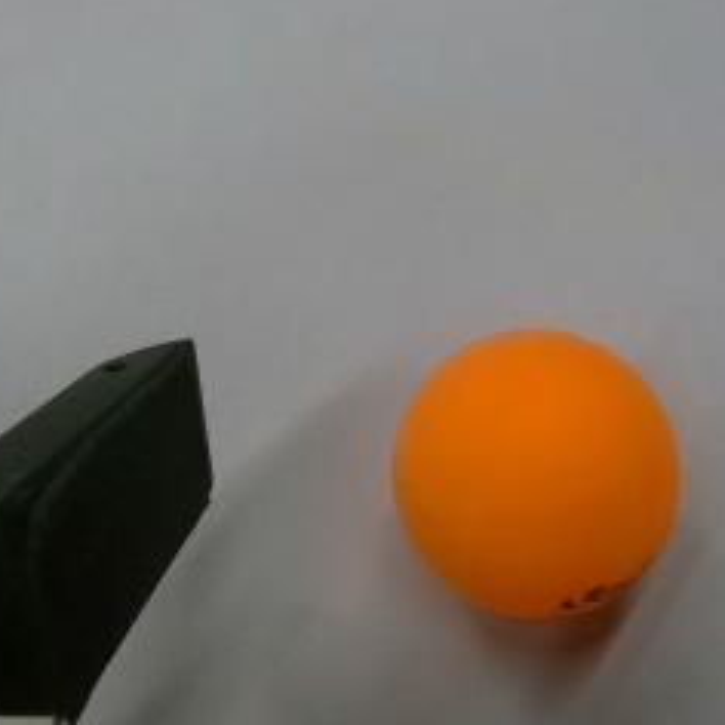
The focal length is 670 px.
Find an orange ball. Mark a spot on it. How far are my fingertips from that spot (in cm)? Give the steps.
Where the fingertips would meet: pixel (517, 368), depth ≈ 11.2 cm
Orange ball: pixel (536, 474), depth ≈ 8.1 cm
Forward = object depth - fingertip depth = 8.1 - 11.2 = -3.1 cm
Right of the fingertips ≈ 0.0 cm
Down from the fingertips ≈ 1.2 cm
Total distance = √(forward² + right² + down²) = √((-3.1)² + 0.0² + 1.2²) = 3.3 cm
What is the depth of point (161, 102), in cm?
15.7
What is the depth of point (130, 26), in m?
0.171
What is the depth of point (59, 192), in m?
0.141
